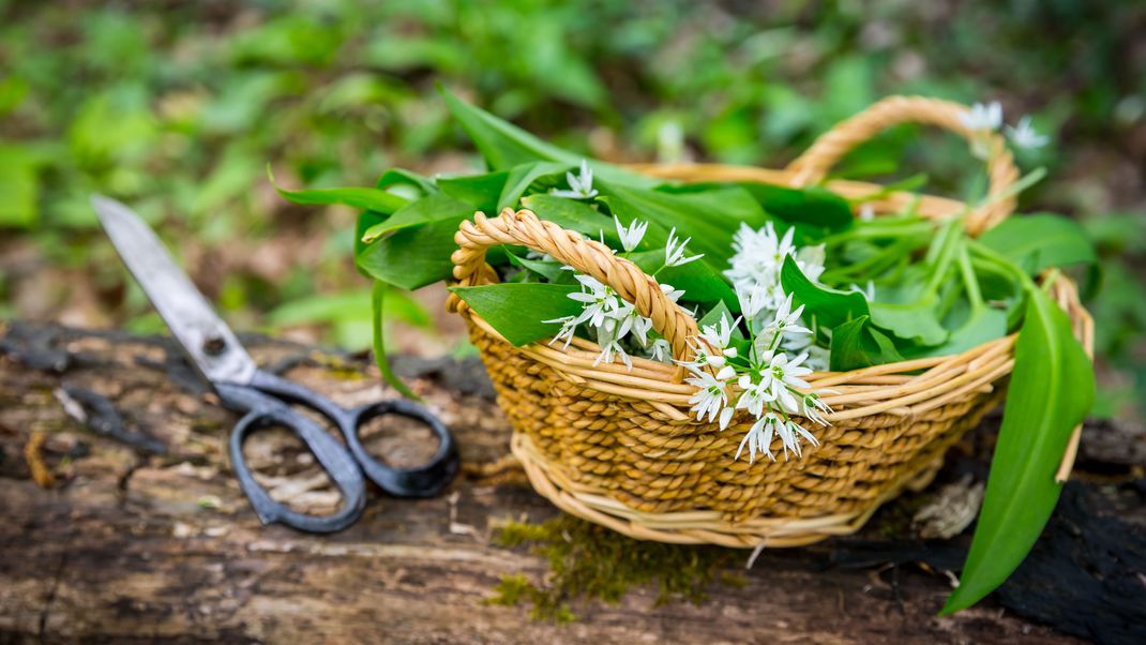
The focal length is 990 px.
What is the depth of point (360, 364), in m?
0.503
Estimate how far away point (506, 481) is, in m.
0.444
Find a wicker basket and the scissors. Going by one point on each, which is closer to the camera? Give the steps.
Wicker basket: pixel (688, 460), depth ≈ 35.4 cm
Scissors: pixel (271, 392), depth ≈ 45.7 cm
Depths: 35.4 < 45.7
Closer to the camera: wicker basket
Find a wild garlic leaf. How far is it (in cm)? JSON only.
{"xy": [1028, 447], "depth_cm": 36.7}
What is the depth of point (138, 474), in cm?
45.7
